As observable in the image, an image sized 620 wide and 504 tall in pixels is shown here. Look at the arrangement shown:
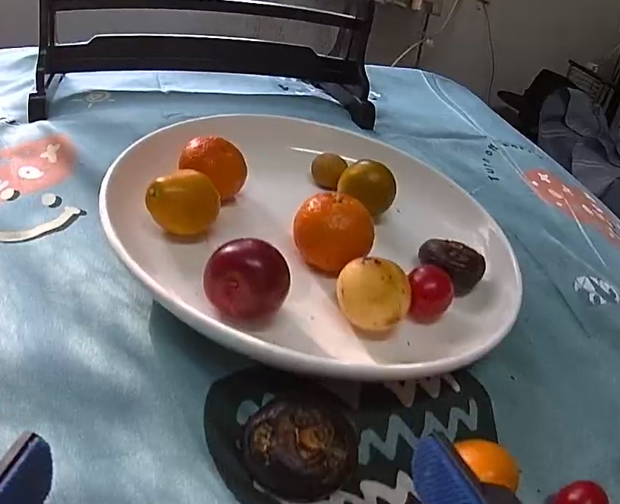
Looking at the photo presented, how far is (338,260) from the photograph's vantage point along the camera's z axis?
0.26m

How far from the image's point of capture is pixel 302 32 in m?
1.10

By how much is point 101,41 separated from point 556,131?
1.11 meters

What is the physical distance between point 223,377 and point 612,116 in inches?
67.99

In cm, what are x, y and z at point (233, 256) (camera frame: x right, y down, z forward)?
(-3.3, 0.2, 20.5)

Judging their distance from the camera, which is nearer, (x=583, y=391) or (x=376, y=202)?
(x=583, y=391)

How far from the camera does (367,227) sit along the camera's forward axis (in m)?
0.26

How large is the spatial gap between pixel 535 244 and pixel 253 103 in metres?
0.31

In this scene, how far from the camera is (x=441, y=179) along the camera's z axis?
357 millimetres

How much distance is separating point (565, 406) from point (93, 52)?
51.2 cm

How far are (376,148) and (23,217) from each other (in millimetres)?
271

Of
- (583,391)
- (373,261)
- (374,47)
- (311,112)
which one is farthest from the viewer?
(374,47)

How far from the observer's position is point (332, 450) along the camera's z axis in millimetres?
163

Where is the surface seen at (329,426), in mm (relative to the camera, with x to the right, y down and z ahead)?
(9, 66, 170)

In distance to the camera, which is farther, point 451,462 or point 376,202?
point 376,202

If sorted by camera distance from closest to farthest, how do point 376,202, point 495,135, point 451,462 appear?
point 451,462 → point 376,202 → point 495,135

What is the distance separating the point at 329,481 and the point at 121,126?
0.32 m

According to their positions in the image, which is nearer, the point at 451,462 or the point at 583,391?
the point at 451,462

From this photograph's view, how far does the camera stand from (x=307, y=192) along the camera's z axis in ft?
1.12

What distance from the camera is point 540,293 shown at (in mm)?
323

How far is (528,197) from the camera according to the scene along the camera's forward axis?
0.44 m

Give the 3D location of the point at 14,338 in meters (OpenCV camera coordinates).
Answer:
(-0.135, 0.038, 0.181)

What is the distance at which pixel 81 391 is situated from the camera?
6.84 inches
